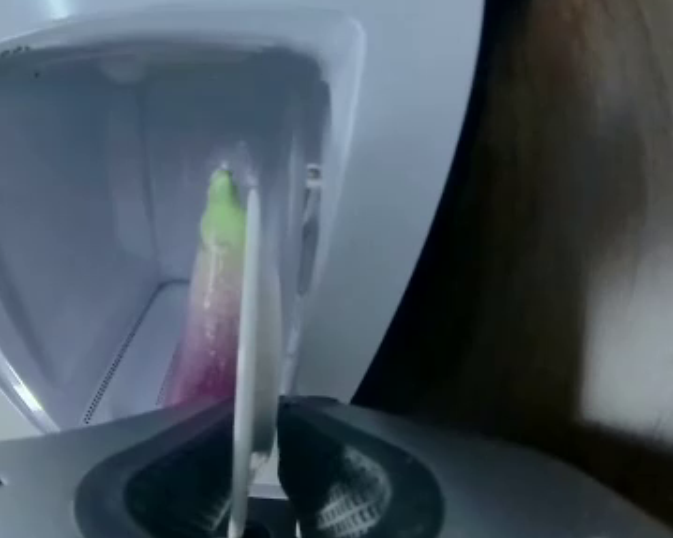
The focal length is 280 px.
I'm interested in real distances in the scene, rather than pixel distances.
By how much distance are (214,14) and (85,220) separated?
0.221 metres

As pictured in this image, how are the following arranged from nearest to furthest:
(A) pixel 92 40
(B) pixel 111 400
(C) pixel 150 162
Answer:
1. (A) pixel 92 40
2. (B) pixel 111 400
3. (C) pixel 150 162

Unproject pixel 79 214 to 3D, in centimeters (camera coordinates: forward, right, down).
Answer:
(16.7, -20.6, -4.4)

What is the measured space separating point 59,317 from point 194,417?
0.568ft

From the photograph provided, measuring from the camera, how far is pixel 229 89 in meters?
0.242

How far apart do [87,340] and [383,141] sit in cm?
27.2

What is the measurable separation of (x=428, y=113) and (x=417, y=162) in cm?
1.3

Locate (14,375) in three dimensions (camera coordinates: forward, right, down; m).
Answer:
(0.101, -0.198, 0.075)

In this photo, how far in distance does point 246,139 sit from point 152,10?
0.255 meters

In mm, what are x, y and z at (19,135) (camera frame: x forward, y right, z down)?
(87, -175, -78)

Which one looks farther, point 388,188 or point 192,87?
point 192,87

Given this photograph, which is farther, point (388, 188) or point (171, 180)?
point (171, 180)

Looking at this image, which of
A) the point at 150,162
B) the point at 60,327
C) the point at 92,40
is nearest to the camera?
the point at 92,40

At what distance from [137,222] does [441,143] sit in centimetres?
33.6

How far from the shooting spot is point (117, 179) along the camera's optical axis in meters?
0.224

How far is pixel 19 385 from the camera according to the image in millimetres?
106

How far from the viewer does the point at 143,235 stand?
295mm

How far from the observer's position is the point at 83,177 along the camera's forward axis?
165 mm

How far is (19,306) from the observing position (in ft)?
0.340

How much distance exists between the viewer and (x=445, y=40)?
58mm

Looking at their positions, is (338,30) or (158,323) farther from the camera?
(158,323)

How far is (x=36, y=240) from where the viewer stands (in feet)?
0.384

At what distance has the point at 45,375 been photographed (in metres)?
0.128
